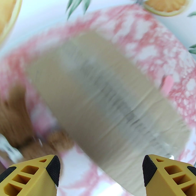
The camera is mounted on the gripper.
### Compare the depth of pixel (9, 96) and pixel (151, 47); which is closer to the camera? Tell me briefly.
Should be pixel (9, 96).

### Find the distance between pixel (77, 163) and the camera. Answer in metres. Tell me briefly.
Approximately 0.268 meters.

### Let me know whether pixel (76, 7) is farther from the camera than 0.3 meters. True or false?
true

### Depth estimate for pixel (138, 58), please. Answer in metres. Answer in a sentence.
Its depth is about 0.392 meters.

### Camera-to-pixel (127, 43) range in metres? Answer in a sentence.
The depth is 0.407 meters.

